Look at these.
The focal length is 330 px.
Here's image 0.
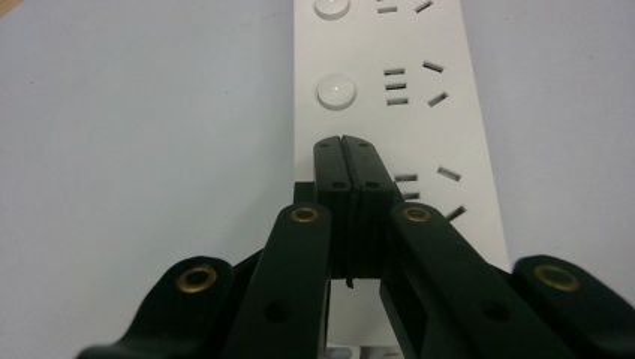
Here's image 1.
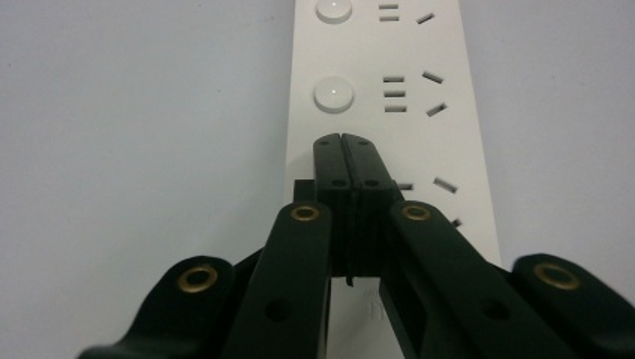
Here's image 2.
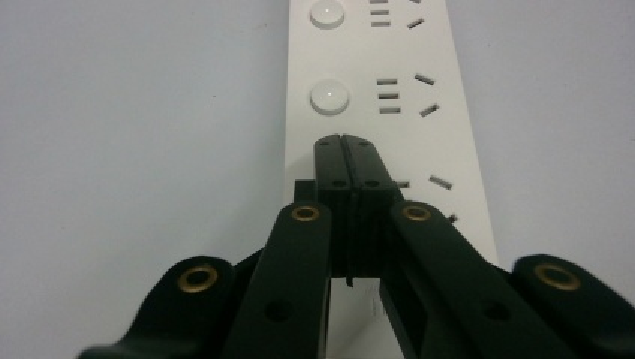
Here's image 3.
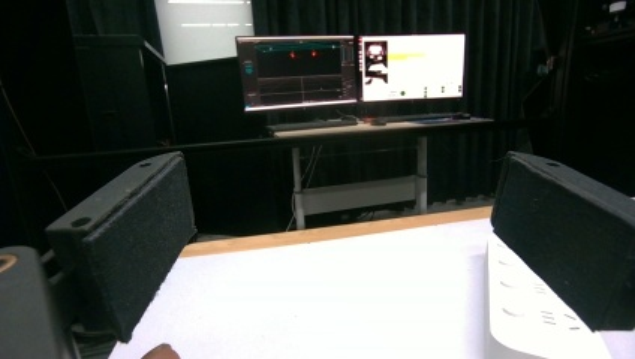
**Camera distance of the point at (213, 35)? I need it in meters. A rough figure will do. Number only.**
2.17

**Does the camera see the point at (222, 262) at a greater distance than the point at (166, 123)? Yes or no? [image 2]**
No.

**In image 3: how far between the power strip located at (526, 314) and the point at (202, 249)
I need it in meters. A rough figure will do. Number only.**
0.46

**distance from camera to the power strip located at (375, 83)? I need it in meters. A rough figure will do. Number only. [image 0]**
0.13

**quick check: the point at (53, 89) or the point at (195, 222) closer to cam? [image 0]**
point at (195, 222)

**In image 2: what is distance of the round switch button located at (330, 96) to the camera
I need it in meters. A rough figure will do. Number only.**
0.13

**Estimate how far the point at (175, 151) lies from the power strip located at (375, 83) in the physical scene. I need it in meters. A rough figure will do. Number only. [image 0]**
0.11

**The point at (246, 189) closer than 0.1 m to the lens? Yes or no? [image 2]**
No.

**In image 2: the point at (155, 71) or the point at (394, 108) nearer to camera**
point at (394, 108)

